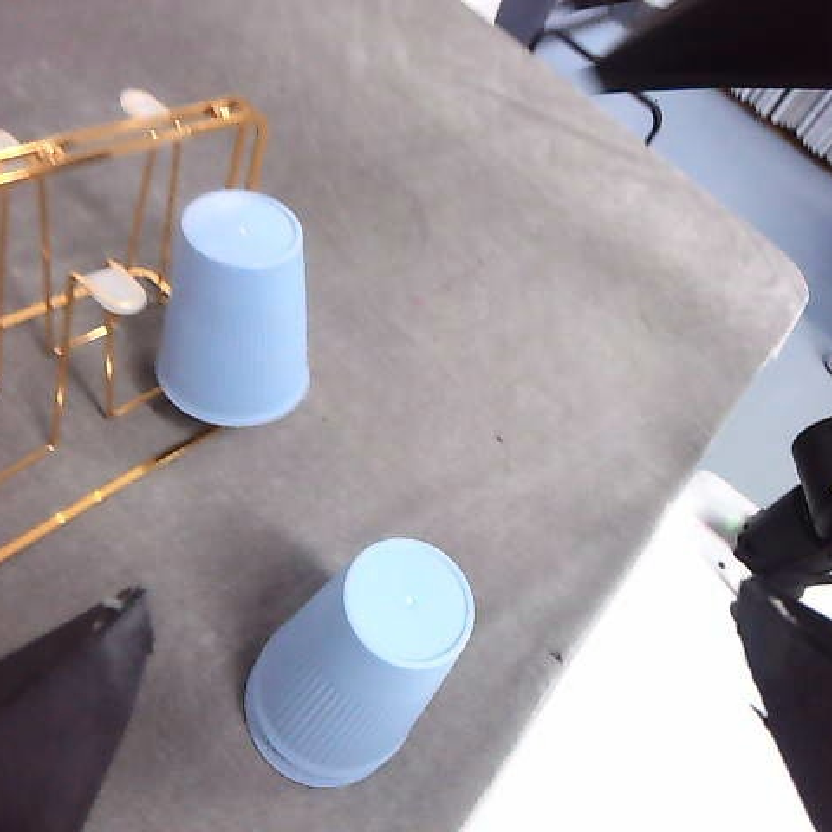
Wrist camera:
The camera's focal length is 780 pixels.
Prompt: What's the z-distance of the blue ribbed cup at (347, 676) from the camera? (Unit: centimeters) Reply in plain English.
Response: The depth of the blue ribbed cup at (347, 676) is 31.8 cm.

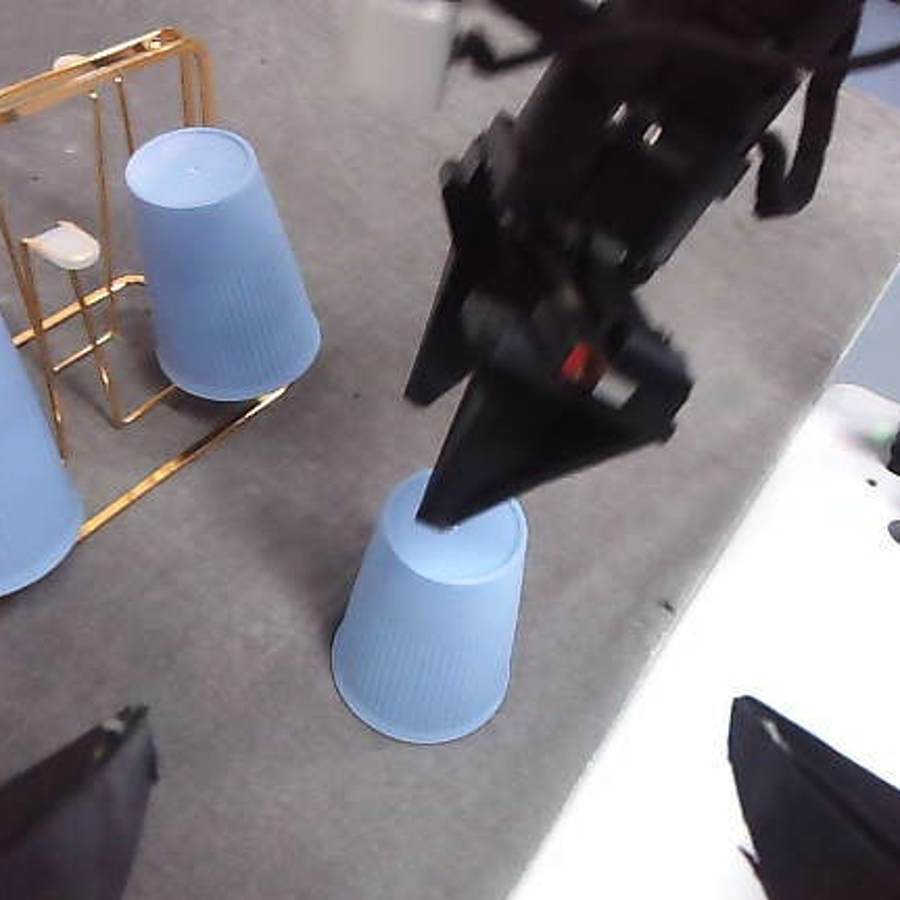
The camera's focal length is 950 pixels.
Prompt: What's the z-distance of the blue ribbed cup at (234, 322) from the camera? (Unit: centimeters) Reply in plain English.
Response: The depth of the blue ribbed cup at (234, 322) is 43.9 cm.

